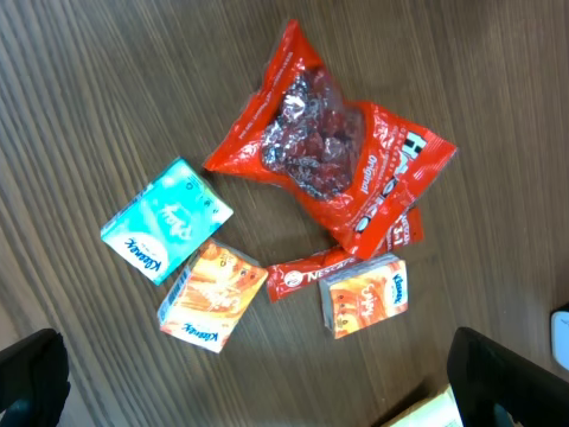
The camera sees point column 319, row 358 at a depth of 14.2 in.
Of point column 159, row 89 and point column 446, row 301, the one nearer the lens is point column 159, row 89.
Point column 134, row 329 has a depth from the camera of 11.3 in.
